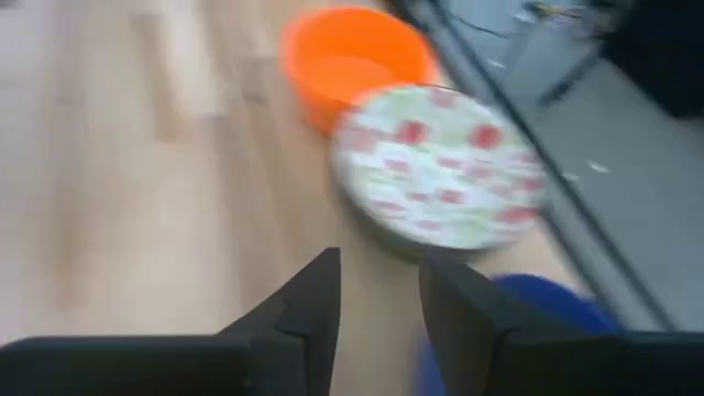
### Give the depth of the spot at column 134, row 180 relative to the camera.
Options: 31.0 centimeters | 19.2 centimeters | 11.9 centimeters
31.0 centimeters

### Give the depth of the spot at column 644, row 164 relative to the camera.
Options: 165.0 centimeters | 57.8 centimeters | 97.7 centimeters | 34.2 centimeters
165.0 centimeters

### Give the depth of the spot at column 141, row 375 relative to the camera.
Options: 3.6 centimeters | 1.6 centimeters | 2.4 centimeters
3.6 centimeters

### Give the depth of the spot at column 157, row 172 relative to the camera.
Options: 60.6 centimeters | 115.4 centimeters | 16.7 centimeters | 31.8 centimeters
31.8 centimeters

